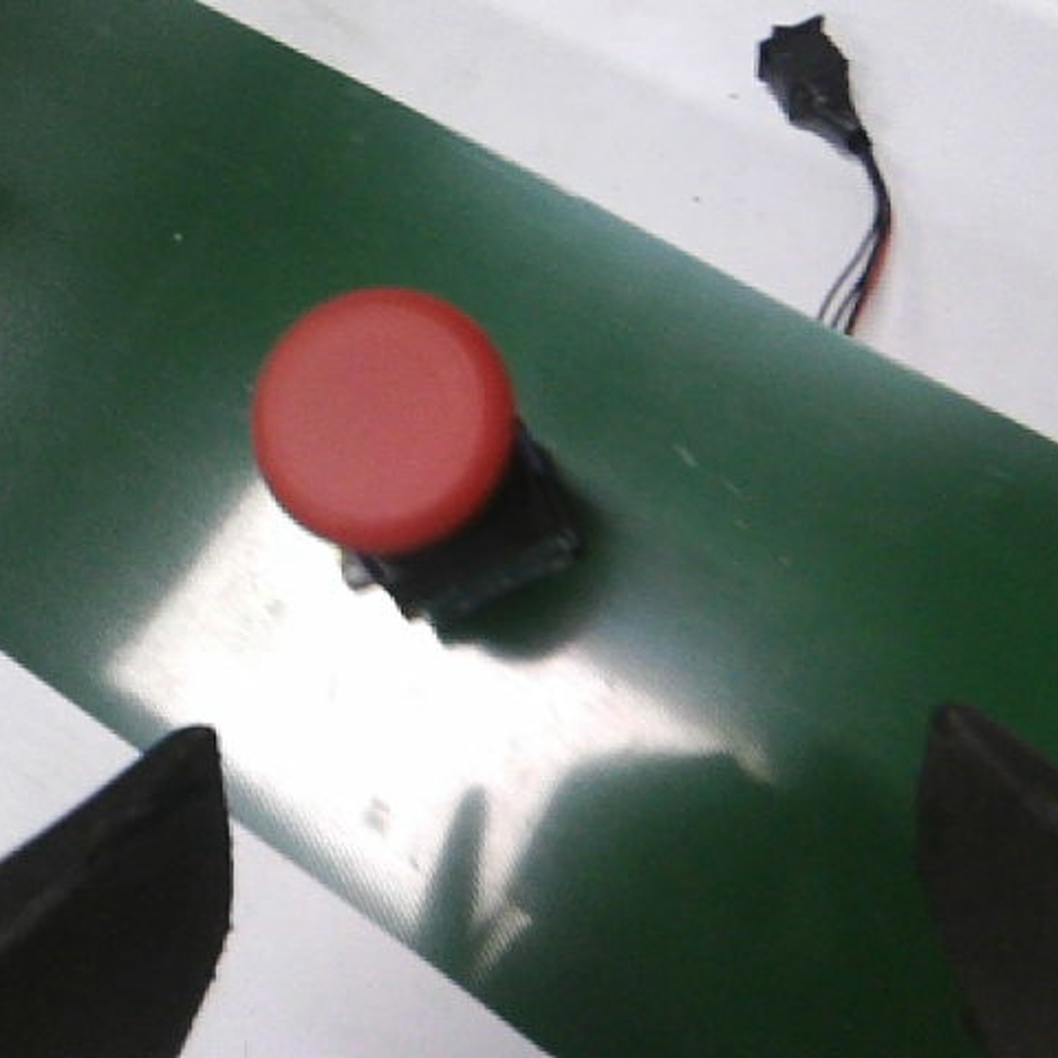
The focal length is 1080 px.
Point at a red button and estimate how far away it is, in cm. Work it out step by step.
Pixel: (382, 408)
Edge pixels: (384, 289), (384, 554)
Span in the image = 554 − 289 = 265 px
Physical span ≈ 3.6 cm
Depth = focal length × physical span / span in the image = 1080 × 3.6 / 265 = 14.7 cm
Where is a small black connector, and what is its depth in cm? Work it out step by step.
Pixel: (803, 67)
Edge pixels: (779, 101), (847, 83)
Span in the image = √((847 − 779)² + (101 − 83)²) = 70 px
Physical span ≈ 1.9 cm
Depth = focal length × physical span / span in the image = 1080 × 1.9 / 70 = 29.3 cm
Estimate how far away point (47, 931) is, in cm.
7.7
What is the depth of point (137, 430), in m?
0.23
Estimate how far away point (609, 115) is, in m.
0.33
